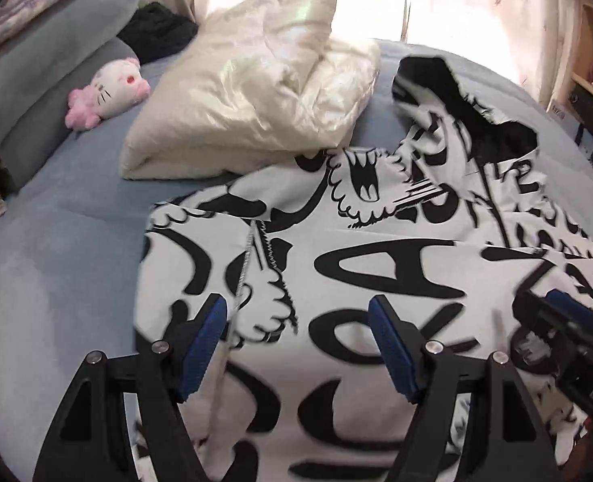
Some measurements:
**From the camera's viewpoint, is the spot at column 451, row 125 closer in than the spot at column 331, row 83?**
No.

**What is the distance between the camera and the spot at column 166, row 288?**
Approx. 6.4 inches.

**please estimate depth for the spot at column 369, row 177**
Approx. 9.1 inches.

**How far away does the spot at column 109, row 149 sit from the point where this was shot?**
Approx. 12.5 inches.

